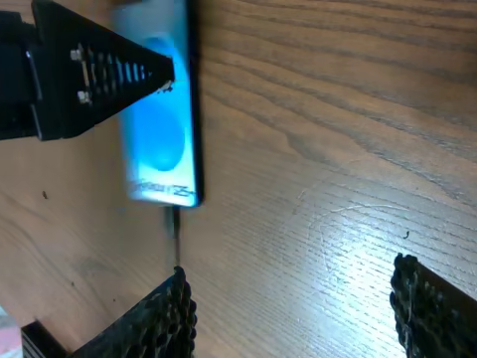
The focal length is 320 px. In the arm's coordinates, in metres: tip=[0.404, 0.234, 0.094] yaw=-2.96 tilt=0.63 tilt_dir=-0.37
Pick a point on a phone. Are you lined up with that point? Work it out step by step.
Phone: pixel (161, 134)
Spot straight below the gripper: (379, 221)
Error right in the picture ≈ -0.167 m
Error up in the picture ≈ 0.049 m
Picture right, in the arm's axes = (cos(yaw), sin(yaw)) = (cos(-2.96), sin(-2.96)) = (-0.984, -0.181)
Picture up, in the arm's axes = (-sin(yaw), cos(yaw)) = (0.181, -0.984)
Move = error right × picture right + error up × picture up = -0.167 × (-0.984, -0.181) + 0.049 × (0.181, -0.984) = (0.173, -0.018) m
New position = tip + move = (0.404, 0.234) + (0.173, -0.018) = (0.577, 0.216) m
Distance to move = √(0.173² + (-0.018)²) = 0.174 m
Lined up (within 0.02 m)? 0.174 ≥ 0.02, so no
